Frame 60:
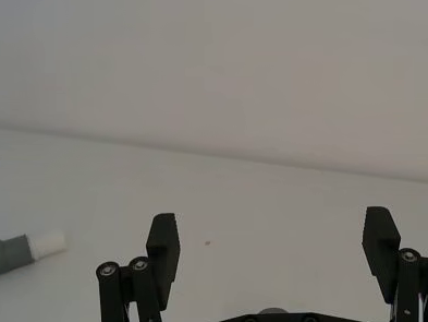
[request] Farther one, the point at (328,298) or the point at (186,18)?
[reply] the point at (186,18)
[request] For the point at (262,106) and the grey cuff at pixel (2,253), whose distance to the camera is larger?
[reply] the point at (262,106)
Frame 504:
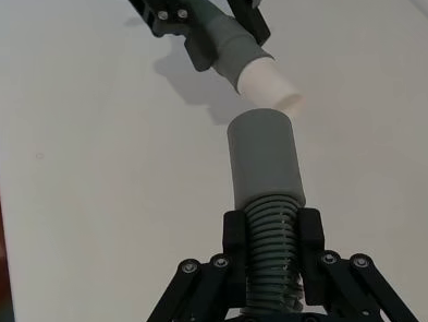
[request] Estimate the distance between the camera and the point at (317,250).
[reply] around 151 millimetres
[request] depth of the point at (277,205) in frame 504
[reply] around 164 millimetres
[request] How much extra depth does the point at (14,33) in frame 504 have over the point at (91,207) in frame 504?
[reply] around 111 millimetres
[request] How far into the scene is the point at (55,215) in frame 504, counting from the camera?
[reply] around 290 millimetres
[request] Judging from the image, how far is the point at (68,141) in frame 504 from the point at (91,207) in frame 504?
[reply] around 63 millimetres
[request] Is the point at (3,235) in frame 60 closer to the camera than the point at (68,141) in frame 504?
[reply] no
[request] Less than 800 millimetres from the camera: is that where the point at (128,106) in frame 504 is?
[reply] yes
